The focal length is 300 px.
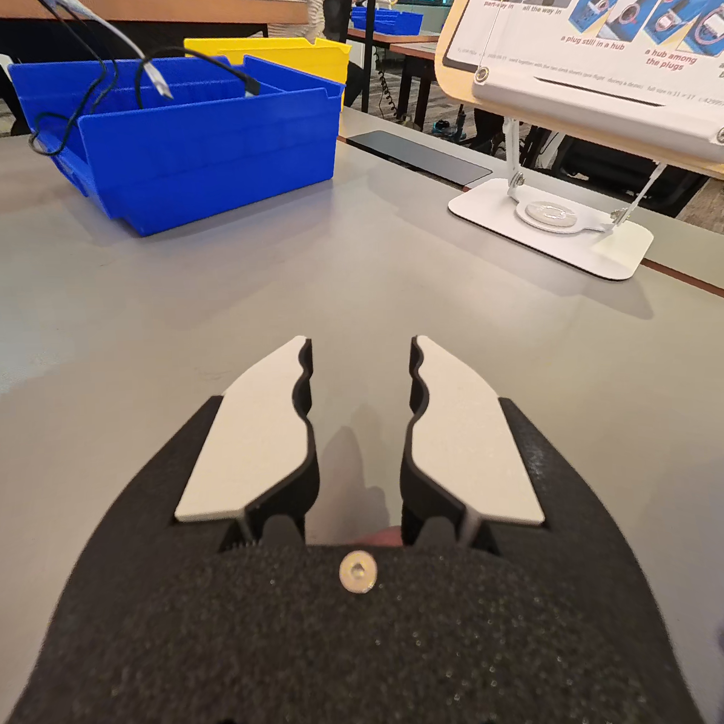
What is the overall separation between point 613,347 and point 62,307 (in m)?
0.453

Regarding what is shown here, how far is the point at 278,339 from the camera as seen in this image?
23.8 cm

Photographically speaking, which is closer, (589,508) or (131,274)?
(589,508)

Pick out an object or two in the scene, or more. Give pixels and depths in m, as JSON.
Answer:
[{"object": "instruction sheet", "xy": [588, 59], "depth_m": 0.249}, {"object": "grey table", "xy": [352, 282], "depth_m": 0.290}]

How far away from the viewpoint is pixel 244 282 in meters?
0.279

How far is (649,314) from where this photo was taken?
0.946ft

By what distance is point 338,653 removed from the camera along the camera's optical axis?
0.041 metres

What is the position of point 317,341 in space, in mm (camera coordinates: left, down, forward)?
(35, -16, 239)

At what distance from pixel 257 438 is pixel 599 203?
0.581 metres

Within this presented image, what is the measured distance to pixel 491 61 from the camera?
287 millimetres

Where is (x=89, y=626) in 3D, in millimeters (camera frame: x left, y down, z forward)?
(42, 40, 46)

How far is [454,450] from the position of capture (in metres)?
0.075

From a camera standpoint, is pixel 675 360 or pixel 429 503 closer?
pixel 429 503

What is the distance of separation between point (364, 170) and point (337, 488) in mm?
471

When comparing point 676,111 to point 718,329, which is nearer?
point 676,111

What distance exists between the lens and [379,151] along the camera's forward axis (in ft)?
1.722

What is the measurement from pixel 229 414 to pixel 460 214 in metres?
0.400

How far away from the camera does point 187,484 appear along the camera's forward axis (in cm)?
6.7
